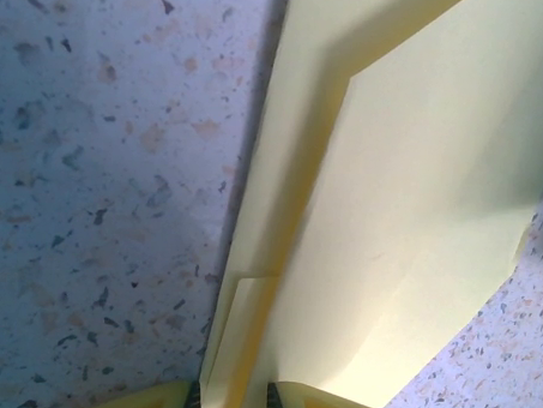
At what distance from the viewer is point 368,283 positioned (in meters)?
0.10

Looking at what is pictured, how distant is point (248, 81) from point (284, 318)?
1.83 inches

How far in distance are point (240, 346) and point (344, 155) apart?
42 millimetres

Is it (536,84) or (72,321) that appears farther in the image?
(536,84)

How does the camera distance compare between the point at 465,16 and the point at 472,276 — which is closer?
the point at 465,16

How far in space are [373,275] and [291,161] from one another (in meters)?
0.04

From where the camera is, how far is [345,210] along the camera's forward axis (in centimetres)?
9.3

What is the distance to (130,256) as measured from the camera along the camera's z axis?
0.07 m

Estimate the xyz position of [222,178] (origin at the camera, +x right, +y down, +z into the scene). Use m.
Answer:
(-0.008, -0.004, 0.079)

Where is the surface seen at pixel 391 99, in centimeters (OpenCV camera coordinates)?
(2.2, -2.0, 9.1)

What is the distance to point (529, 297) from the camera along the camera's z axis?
148mm

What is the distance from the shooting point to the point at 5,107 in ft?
0.19

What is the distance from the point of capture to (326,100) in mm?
84

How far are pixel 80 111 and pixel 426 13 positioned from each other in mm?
65

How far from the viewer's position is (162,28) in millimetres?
67

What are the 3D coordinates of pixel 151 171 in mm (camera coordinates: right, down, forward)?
(-19, -5, 72)

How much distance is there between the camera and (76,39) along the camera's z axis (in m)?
0.06

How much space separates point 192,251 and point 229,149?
1.9 cm

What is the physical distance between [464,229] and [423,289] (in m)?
0.02

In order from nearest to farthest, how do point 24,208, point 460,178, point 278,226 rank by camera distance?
point 24,208 → point 278,226 → point 460,178

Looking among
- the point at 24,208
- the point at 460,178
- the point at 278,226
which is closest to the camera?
the point at 24,208

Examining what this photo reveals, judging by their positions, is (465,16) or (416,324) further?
(416,324)

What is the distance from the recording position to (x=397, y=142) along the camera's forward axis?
0.312ft
